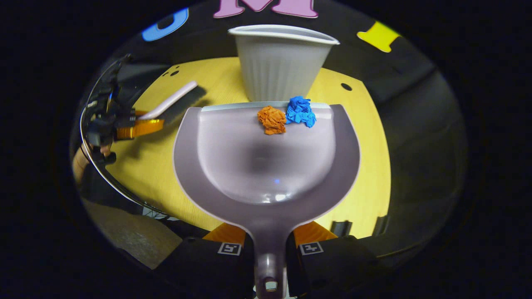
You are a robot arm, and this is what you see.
Q: Would the orange scrap at pixel column 270, row 115 be narrow enough to fit between fingers spread 7.6 centimeters apart? Reply YES or NO.
A: YES
Q: Camera directions only: what left/right, up/down and forward/back move takes the blue scrap at pixel column 300, row 114 to the orange scrap at pixel column 270, row 115? Measure in cm.
A: 3.8 centimeters to the left / 0.3 centimeters down / 0.1 centimeters back
Q: What is the camera-frame offset (left/right, up/down, forward/back) of the dustpan at pixel column 264, row 181 relative to the blue scrap at pixel column 300, row 114? Measure in cm.
A: 4.5 centimeters to the left / 9.2 centimeters down / 0.8 centimeters back
